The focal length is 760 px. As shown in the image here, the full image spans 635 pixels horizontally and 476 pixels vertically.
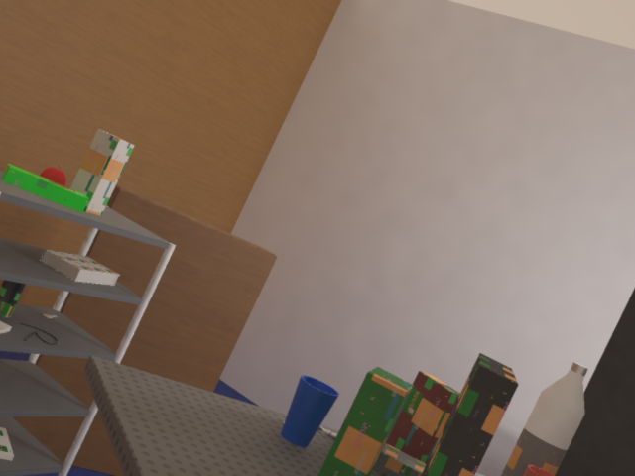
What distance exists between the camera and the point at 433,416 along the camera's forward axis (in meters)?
1.39

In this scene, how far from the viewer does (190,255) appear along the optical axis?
8.386ft

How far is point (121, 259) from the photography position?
2.46 metres

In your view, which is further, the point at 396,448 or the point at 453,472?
the point at 396,448

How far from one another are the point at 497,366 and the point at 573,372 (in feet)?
1.38

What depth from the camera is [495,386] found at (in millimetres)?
977

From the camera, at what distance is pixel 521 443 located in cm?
143.3

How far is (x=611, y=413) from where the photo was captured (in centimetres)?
164.2

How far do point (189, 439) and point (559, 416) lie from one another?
0.72 metres

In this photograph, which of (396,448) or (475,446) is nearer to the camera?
(475,446)

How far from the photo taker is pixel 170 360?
2.61 m

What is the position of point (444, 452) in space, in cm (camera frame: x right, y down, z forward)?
(16.6, 28.0, 98.5)

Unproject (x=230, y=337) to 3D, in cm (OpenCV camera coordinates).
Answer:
(-30.6, 35.2, 268.8)

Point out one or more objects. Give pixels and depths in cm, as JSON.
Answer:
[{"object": "cup", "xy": [308, 411], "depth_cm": 122.9}, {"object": "bottle", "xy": [550, 425], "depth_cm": 140.4}, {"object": "box", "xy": [423, 416], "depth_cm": 140.0}]

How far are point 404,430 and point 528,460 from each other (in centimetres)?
23.9

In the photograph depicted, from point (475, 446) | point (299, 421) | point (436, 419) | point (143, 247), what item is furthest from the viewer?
point (143, 247)

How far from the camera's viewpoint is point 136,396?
3.677 feet

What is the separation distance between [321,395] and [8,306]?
1.09 meters
